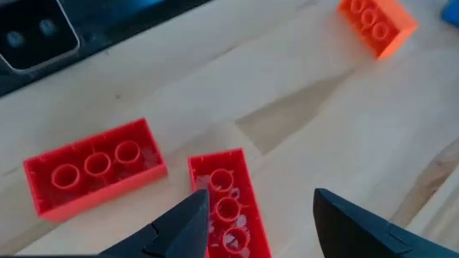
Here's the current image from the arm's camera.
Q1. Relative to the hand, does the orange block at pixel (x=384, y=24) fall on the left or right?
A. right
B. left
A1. A

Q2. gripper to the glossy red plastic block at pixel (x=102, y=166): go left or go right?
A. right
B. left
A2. B

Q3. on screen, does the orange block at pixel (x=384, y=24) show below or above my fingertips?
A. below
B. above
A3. B

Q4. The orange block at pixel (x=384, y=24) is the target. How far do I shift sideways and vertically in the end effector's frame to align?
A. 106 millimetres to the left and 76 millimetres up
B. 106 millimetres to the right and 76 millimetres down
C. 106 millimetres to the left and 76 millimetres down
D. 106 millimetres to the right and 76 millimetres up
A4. D

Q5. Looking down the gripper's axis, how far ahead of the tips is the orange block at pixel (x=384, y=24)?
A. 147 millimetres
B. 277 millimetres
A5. A

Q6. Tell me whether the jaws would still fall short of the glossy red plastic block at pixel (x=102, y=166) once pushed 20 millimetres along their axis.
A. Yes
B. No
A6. A

